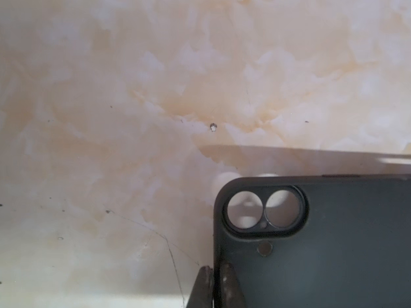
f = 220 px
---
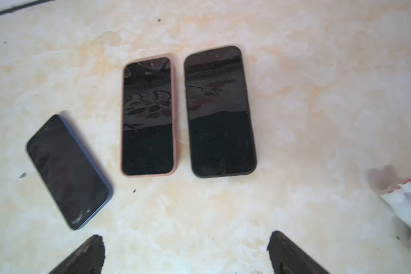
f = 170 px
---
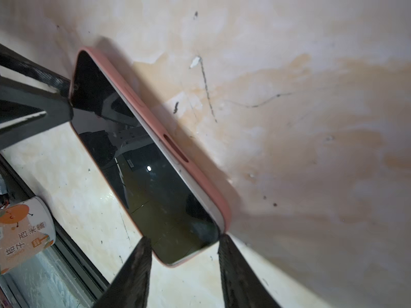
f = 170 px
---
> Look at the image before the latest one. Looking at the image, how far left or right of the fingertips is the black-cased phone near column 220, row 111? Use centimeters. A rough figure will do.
Right 4 centimetres
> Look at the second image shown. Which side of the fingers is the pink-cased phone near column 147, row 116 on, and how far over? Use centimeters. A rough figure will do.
Left 5 centimetres
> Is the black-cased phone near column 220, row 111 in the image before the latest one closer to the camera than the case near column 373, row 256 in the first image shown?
Nope
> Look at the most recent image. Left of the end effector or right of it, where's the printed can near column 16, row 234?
Left
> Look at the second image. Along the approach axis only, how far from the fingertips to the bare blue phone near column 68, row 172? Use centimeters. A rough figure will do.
13 centimetres
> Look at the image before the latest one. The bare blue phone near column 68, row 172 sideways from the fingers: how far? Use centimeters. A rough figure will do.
Left 16 centimetres
